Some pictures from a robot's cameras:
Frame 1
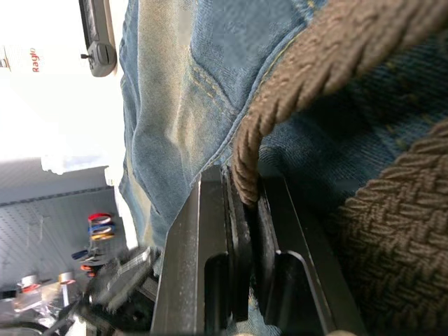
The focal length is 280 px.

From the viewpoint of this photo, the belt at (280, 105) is 6.2 centimeters away.
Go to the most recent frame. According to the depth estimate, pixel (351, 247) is 7.0 centimeters from the camera.
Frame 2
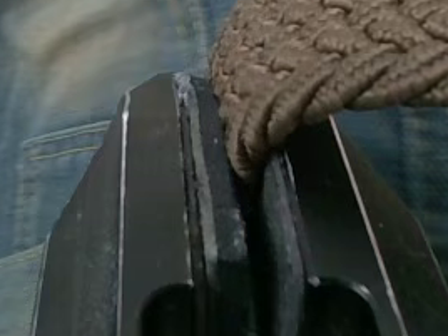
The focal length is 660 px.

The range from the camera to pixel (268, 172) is 6.7 centimeters.
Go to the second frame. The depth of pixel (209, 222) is 6.2 centimeters.
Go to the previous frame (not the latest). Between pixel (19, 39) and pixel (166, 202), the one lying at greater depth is pixel (19, 39).
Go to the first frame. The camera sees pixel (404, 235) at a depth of 6.0 centimeters.
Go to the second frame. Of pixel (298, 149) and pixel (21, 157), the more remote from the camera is pixel (21, 157).
